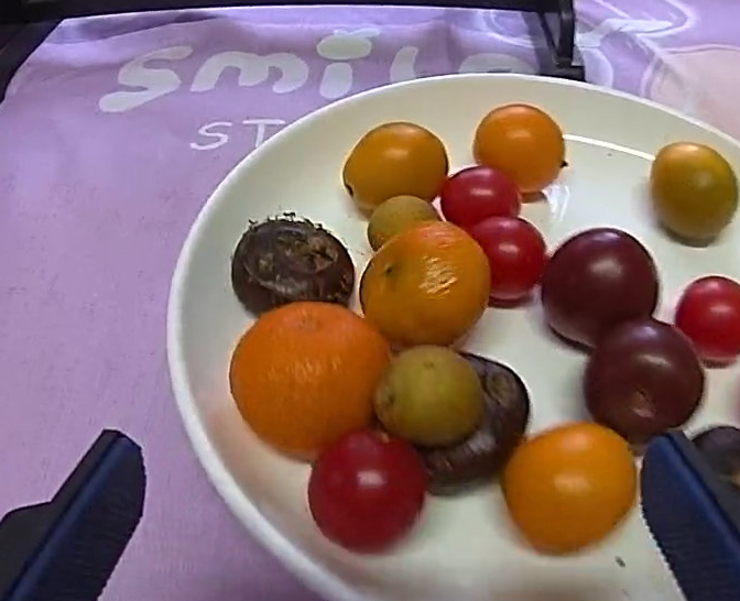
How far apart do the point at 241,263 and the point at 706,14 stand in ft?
1.22

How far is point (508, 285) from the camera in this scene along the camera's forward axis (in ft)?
0.75

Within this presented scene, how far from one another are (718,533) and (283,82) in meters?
0.31

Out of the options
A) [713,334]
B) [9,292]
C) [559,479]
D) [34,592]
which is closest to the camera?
[34,592]

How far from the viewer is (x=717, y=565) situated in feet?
0.27

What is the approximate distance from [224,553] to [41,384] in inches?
3.69

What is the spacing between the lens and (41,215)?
27.9 cm

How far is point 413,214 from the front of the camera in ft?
0.80

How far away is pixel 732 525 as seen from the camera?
82 mm

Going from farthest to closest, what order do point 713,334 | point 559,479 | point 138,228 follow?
1. point 138,228
2. point 713,334
3. point 559,479

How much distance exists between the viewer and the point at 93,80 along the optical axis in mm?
361

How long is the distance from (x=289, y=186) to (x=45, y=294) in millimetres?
108

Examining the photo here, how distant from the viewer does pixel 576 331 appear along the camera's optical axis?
219 millimetres

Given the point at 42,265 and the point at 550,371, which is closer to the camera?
the point at 550,371

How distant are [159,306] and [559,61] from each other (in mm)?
236

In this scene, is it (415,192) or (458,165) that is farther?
(458,165)

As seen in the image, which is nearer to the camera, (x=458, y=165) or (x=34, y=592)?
(x=34, y=592)

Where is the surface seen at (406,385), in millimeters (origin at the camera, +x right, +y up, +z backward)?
(9, -21, -167)

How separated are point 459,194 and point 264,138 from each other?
4.28 inches

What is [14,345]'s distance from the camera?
0.764 feet

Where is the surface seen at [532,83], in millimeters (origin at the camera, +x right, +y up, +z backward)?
(76, 101, -299)

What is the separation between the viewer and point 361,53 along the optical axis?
364 millimetres

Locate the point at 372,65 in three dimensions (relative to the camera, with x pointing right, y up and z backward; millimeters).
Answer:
(1, 129, -356)
